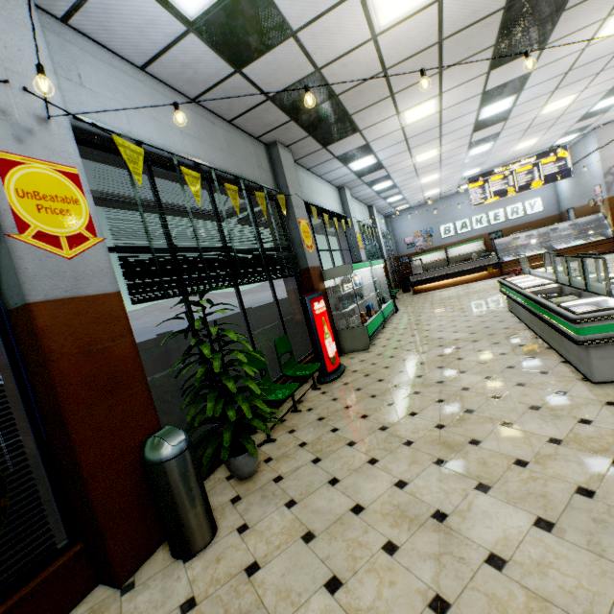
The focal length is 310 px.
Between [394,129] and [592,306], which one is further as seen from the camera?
[394,129]

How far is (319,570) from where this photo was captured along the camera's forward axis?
80.6 inches

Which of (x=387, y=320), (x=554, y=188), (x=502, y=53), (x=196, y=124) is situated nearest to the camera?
(x=196, y=124)

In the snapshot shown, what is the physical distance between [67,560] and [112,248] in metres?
2.64

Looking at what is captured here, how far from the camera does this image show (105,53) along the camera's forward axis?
11.3 ft

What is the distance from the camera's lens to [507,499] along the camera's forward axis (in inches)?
87.4

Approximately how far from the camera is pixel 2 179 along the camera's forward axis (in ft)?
7.13

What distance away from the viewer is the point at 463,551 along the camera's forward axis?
193 centimetres

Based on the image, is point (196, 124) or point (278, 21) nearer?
point (278, 21)

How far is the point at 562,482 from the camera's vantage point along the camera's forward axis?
224 centimetres

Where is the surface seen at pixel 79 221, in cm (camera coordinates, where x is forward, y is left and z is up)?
(259, 192, 72)

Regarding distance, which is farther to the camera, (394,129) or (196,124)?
(394,129)

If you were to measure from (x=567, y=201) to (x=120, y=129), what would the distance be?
794 inches

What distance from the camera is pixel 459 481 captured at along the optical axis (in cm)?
251

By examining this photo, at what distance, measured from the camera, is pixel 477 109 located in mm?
7637

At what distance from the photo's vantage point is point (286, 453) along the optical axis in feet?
11.9

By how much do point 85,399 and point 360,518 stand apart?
2.31 meters

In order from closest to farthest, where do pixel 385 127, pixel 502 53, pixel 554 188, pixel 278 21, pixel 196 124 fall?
pixel 278 21 → pixel 196 124 → pixel 502 53 → pixel 385 127 → pixel 554 188

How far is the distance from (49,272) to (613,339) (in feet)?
17.2

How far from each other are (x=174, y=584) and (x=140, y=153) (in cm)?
389

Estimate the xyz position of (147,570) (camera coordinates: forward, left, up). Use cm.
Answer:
(242, 126, -208)

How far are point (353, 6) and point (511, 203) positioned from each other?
59.9 feet

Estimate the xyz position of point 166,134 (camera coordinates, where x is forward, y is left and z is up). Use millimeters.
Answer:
(4051, 1854, 2272)
